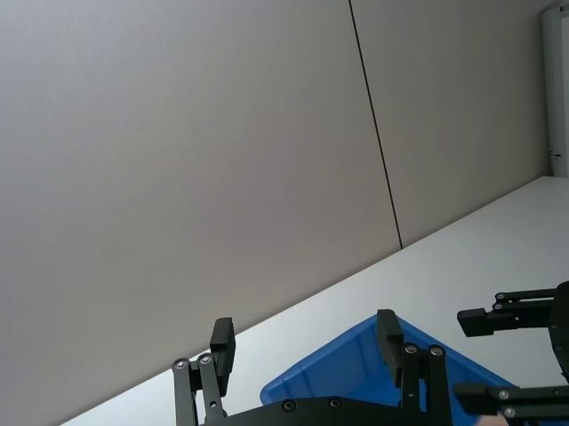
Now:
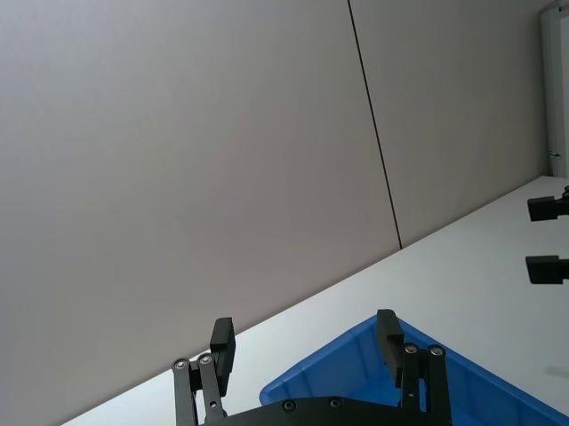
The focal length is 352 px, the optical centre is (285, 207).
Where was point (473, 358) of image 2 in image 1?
[474, 357]
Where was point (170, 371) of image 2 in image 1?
[170, 371]
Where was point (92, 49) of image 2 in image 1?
[94, 47]
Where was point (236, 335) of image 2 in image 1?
[236, 335]
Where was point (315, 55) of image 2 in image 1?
[316, 54]
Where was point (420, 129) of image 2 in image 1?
[420, 128]
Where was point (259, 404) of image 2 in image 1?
[259, 403]
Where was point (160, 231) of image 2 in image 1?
[161, 230]
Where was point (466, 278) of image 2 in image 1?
[467, 277]
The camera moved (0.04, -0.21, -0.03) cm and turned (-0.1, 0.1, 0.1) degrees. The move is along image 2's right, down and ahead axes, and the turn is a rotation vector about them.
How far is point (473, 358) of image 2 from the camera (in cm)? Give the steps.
In image 1: (474, 357)
Lens distortion: small
Corrected for the turn = (474, 357) rotated by (0.1, -0.1, -0.1) degrees = (473, 356)
Parallax in y = 356 - 358 = -2 px, too small to triangulate
Estimated depth ≈ 40.6 cm
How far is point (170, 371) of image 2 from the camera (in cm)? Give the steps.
In image 1: (170, 371)
Lens distortion: small
Corrected for the turn = (170, 371) rotated by (0.1, -0.1, -0.1) degrees = (170, 371)
Parallax in x = 170 - 170 = 0 px, too small to triangulate
Estimated depth ≈ 54.0 cm
